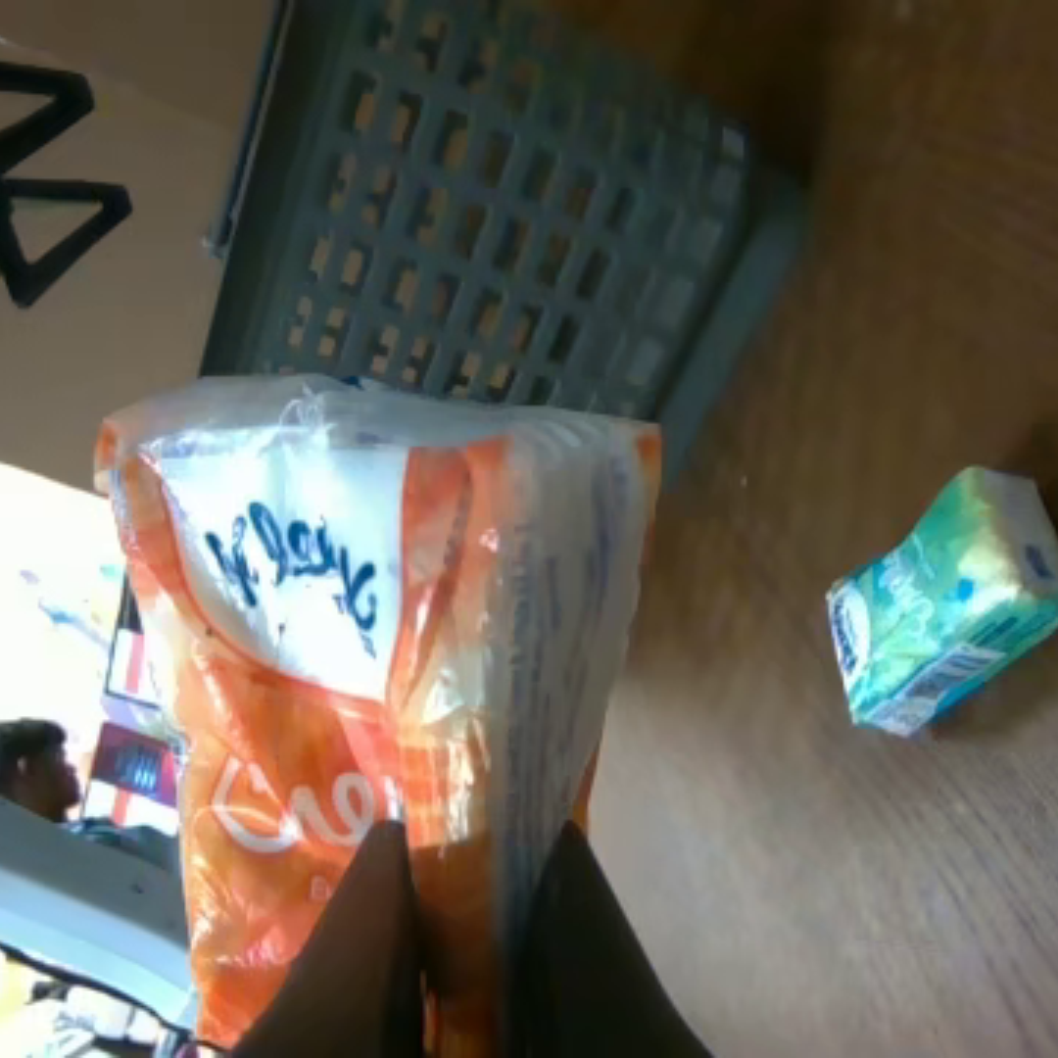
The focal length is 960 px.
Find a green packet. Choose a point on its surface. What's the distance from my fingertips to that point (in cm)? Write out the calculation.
Where the fingertips would meet: pixel (456, 876), depth ≈ 9.5 cm
Green packet: pixel (974, 592), depth ≈ 26.2 cm
Forward = object depth - fingertip depth = 26.2 - 9.5 = 16.7 cm
Right of the fingertips ≈ 14.3 cm
Down from the fingertips ≈ -1.6 cm
Distance = √(forward² + right² + down²) = √(16.7² + 14.3² + (-1.6)²) = 22.0 cm
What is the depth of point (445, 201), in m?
0.459
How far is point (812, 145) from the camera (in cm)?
52.4
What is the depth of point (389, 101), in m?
0.432
